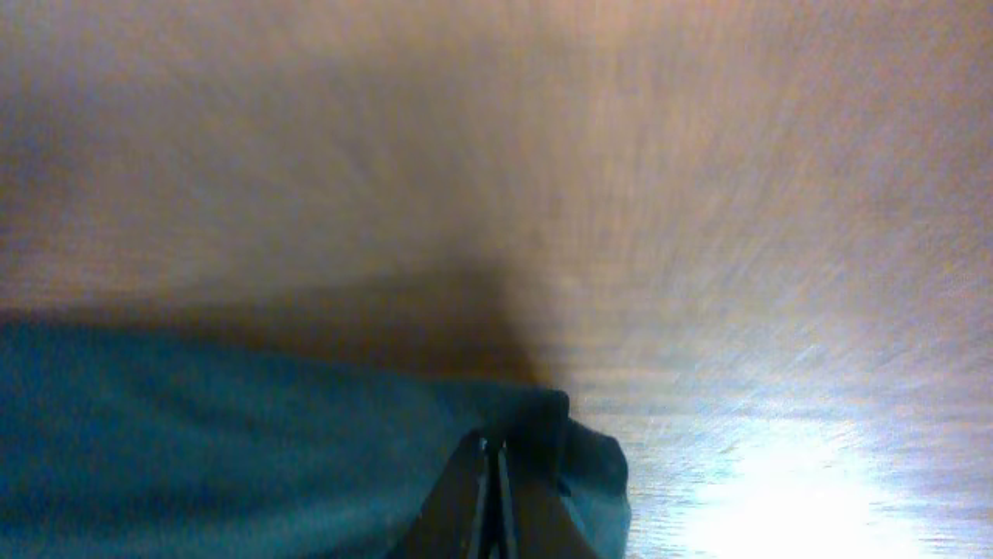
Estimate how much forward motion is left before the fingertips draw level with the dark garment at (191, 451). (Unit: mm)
~50 mm.
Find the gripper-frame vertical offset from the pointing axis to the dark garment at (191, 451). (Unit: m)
0.046 m down.
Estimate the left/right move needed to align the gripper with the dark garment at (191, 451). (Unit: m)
0.096 m to the left.
